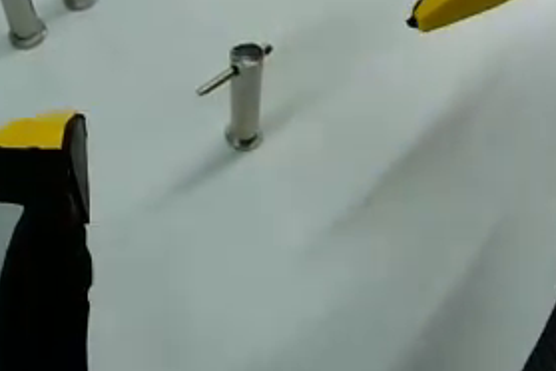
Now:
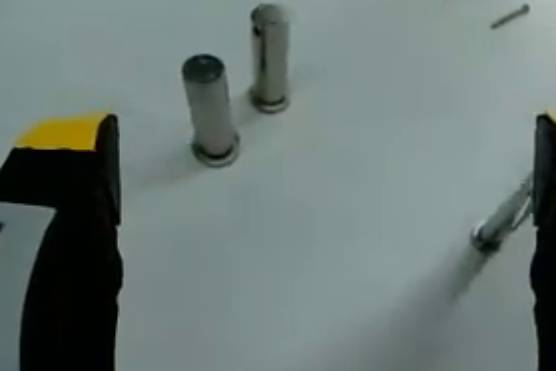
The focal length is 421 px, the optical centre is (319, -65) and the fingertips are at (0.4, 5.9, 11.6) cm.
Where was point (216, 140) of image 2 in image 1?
[19, 21]
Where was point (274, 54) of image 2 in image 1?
out of view
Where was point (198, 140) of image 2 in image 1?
[11, 26]
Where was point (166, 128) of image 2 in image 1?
out of view
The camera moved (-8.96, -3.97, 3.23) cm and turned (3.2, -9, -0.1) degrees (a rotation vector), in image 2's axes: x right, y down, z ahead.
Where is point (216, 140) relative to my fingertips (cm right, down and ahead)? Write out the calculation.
Same point in image 1: (19, 21)
Lens distortion: too large to triangulate
Estimated depth ≈ 18.4 cm
Right of the camera ≈ -5.1 cm
Down from the camera ≈ 10.0 cm
Offset = (right, down, depth) − fingertips = (-5.1, 10.0, 18.4) − (0.4, 5.9, 11.6) = (-5.5, 4.1, 6.8) cm
Between the fingers? no
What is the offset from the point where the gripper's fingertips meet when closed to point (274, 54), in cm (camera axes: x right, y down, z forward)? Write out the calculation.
Same point in image 1: out of view, so can't triangulate
Estimated depth ≈ 20.8 cm
Right of the camera ≈ -2.3 cm
Down from the camera ≈ 6.1 cm
Offset = (right, down, depth) − fingertips = (-2.3, 6.1, 20.8) − (0.4, 5.9, 11.6) = (-2.7, 0.2, 9.2) cm
Between the fingers? no
